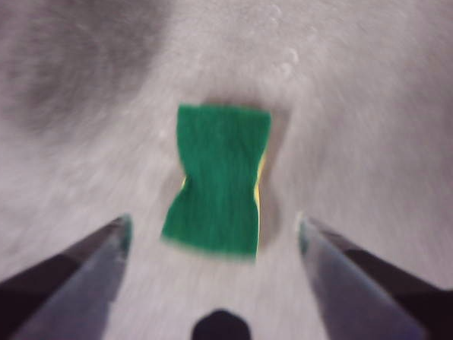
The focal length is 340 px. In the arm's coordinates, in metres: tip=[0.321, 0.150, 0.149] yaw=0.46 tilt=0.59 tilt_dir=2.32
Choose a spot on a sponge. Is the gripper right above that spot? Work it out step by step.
Sponge: pixel (212, 217)
Going straight down, the gripper lands at: (245, 232)
Gap right in the picture ≈ -0.022 m
Gap up in the picture ≈ 0.009 m
Picture right, in the arm's axes = (cos(yaw), sin(yaw)) = (cos(0.46), sin(0.46)) = (0.896, 0.444)
Picture up, in the arm's axes = (-sin(yaw), cos(yaw)) = (-0.444, 0.896)
Move = gap right * picture right + gap up * picture up = -0.022 * (0.896, 0.444) + 0.009 * (-0.444, 0.896) = (-0.024, -0.002) m
Goal = tip + move = (0.321, 0.150) + (-0.024, -0.002) = (0.297, 0.148) m
Length of the move = sqrt((-0.024)^2 + (-0.002)^2) = 0.024 m
Lined up (within 0.02 m)? 0.024 >= 0.02, so no
